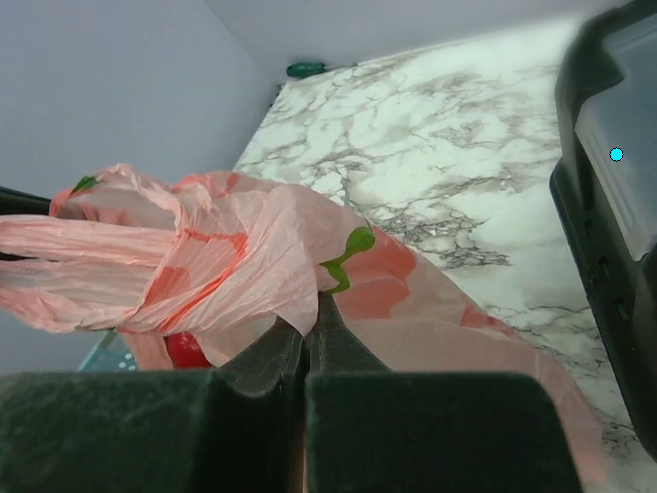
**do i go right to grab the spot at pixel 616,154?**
Yes.

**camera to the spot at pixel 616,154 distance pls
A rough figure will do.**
15 centimetres.

